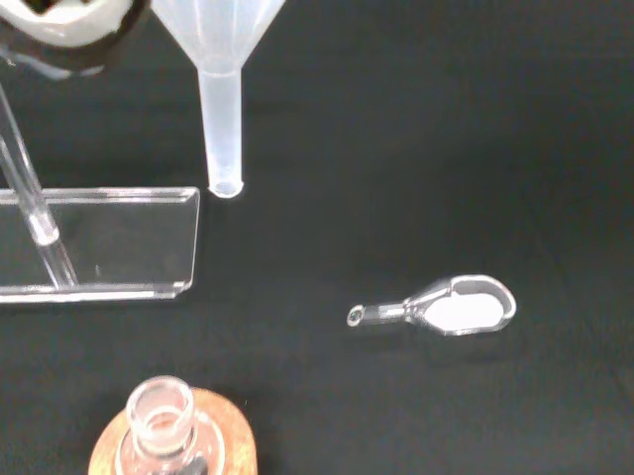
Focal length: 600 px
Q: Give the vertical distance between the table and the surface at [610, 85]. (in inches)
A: 0
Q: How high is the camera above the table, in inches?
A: 13
